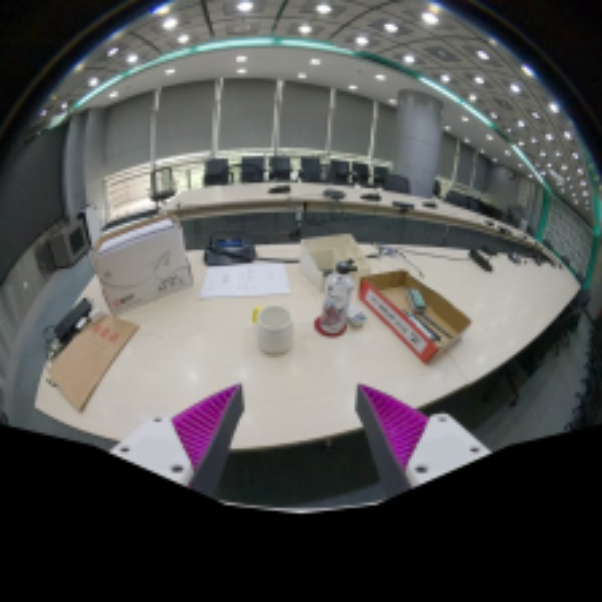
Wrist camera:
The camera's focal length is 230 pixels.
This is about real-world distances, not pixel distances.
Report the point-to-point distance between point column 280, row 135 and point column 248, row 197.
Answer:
3.83 m
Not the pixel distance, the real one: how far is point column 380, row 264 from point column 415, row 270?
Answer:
0.17 m
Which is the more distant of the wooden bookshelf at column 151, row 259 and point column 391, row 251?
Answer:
The camera can't see the wooden bookshelf from here.
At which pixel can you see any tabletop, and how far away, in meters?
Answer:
column 189, row 372, 0.48 m
